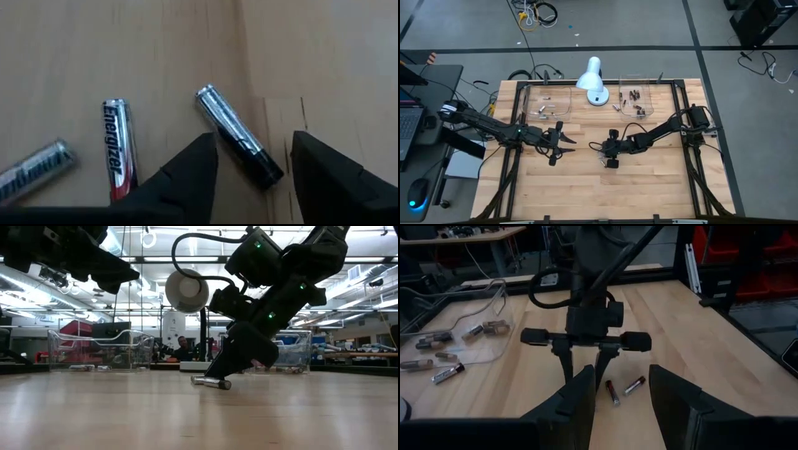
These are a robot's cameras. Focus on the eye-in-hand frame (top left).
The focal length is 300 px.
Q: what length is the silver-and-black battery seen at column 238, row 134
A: Approximately 0.042 m.
